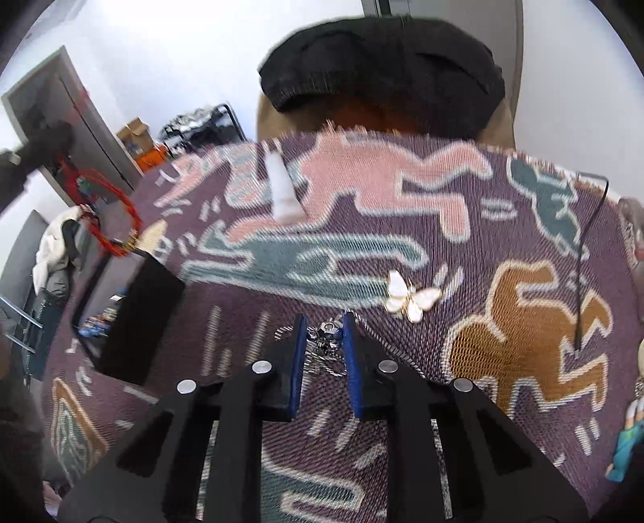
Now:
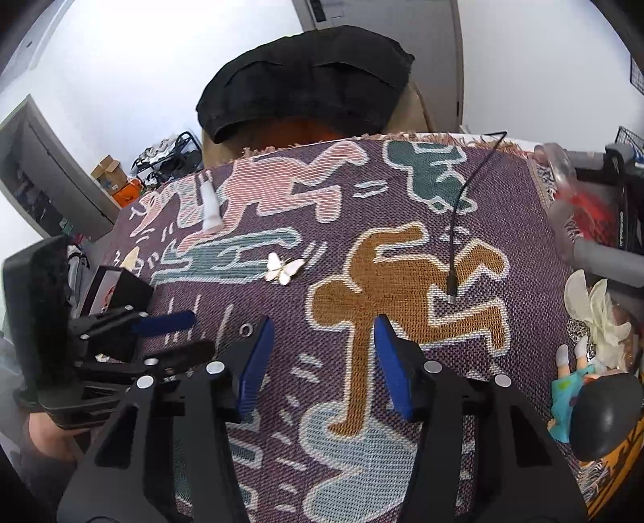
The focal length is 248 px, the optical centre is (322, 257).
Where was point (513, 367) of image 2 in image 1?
[603, 420]
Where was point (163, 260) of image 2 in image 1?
[203, 247]
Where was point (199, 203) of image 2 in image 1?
[262, 179]
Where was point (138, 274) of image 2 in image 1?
[162, 259]
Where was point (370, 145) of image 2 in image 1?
[493, 157]
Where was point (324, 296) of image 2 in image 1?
[466, 343]
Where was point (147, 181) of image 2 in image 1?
[174, 150]
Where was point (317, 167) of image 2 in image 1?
[434, 167]
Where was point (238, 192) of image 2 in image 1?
[323, 175]
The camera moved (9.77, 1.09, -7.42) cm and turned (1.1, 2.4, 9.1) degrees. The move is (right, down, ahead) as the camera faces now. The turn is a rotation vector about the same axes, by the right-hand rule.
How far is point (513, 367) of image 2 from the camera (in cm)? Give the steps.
In image 1: (603, 420)
Lens distortion: too large to triangulate
Estimated depth: about 13.7 cm
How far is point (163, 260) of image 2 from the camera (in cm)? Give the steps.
In image 1: (203, 247)
Lens distortion: too large to triangulate
Estimated depth: about 31.4 cm
